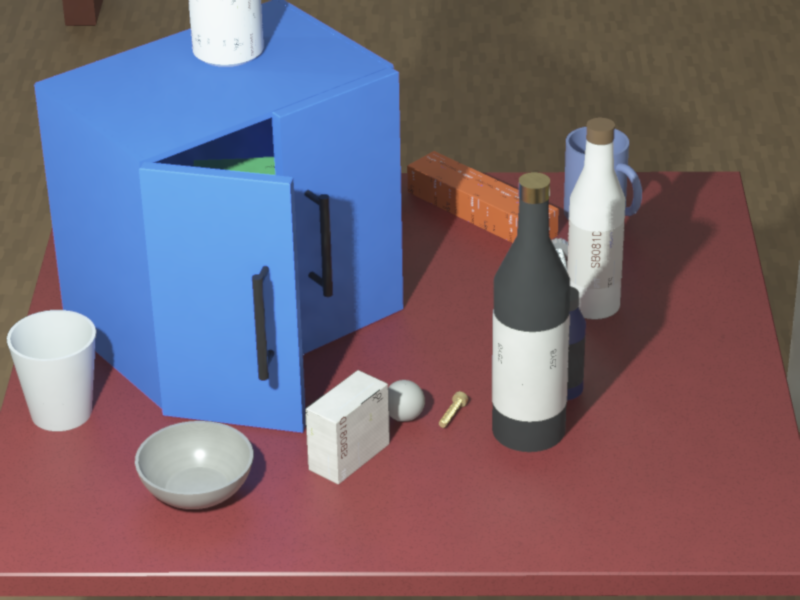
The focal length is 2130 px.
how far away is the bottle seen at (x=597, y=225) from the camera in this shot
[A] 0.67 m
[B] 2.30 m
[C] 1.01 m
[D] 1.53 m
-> [B]
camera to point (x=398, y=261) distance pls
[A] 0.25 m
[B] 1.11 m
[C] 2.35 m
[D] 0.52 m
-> [C]
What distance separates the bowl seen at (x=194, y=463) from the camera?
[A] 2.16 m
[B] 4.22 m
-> [A]
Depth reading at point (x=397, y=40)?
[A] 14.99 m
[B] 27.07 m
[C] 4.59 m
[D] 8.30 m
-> [C]
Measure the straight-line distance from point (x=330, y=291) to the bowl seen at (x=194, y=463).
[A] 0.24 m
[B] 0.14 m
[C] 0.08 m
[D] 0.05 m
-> [A]
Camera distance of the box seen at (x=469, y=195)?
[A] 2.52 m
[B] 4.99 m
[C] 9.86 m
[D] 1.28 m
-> [A]
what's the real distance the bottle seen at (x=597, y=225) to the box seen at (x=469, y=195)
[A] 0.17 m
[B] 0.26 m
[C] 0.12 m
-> [B]
